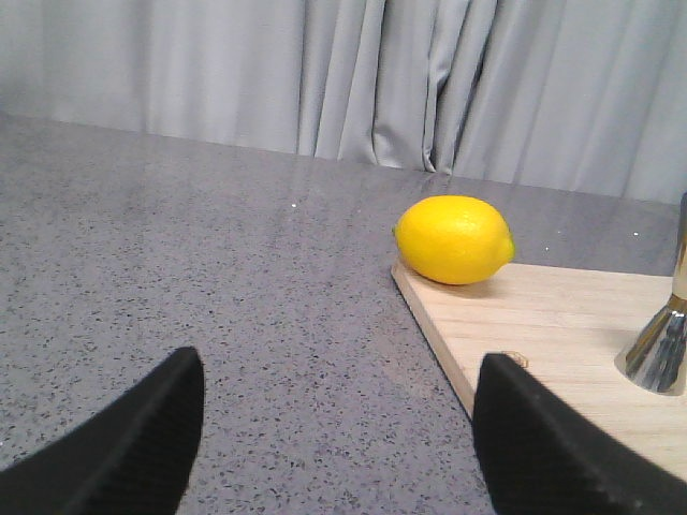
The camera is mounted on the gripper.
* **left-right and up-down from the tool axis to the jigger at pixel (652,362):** Right 0.193 m / down 0.116 m.
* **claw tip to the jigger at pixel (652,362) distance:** 0.289 m.
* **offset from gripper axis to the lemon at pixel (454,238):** Right 0.081 m / down 0.060 m.
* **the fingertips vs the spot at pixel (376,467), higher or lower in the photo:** Higher.
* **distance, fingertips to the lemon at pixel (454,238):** 0.268 m.
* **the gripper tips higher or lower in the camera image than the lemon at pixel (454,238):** Lower.
